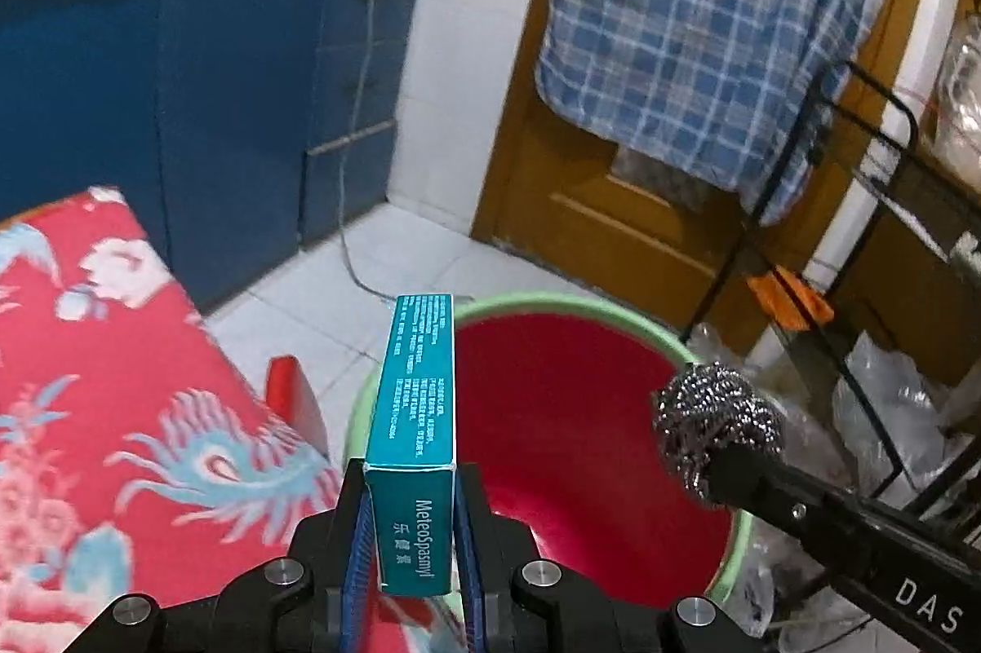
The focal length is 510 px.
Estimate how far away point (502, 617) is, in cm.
6.6
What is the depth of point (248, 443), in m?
0.196
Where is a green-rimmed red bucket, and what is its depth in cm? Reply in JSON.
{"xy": [601, 481], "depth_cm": 40.4}
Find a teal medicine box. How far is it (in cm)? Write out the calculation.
Pixel: (415, 432)
Opposite edges: (367, 446), (455, 446)
Apparent size = 455 - 367 = 88 px
Real size ~ 1.7 cm
Distance from the camera = focal length * real size / apparent size = 510 * 1.7 / 88 = 9.9 cm
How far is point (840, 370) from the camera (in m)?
0.327
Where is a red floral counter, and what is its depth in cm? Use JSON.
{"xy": [22, 489], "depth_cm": 15.5}
